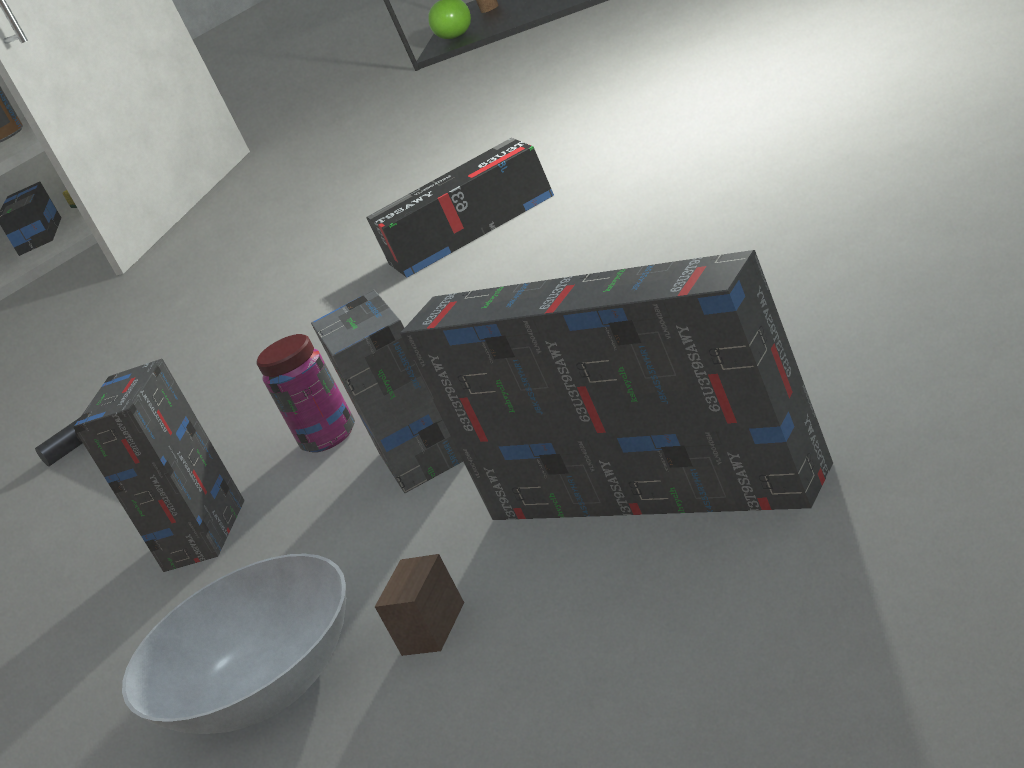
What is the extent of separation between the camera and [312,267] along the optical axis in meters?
2.01

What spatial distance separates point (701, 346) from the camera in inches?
42.19

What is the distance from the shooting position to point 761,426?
3.573ft

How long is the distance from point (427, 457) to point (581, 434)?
24.0 cm

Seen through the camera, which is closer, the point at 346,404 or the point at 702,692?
the point at 702,692

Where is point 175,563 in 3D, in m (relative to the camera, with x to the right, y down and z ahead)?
(-0.312, 0.167, 1.428)

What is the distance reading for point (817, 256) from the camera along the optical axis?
1.46 meters

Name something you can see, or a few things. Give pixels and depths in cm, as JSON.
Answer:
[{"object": "box", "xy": [624, 392], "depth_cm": 112.9}]

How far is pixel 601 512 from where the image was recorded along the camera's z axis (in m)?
1.21

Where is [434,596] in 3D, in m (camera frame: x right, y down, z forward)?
(-0.058, 0.159, 1.152)

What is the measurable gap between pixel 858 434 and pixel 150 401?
0.63m

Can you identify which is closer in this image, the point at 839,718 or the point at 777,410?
the point at 839,718

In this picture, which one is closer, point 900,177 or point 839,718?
point 839,718

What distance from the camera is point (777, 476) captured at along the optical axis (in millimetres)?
1110

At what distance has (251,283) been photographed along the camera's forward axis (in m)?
2.05

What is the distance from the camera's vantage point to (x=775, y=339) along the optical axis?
1.09 metres

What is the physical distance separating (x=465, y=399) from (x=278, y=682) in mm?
263

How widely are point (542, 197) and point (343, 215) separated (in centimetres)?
38.6
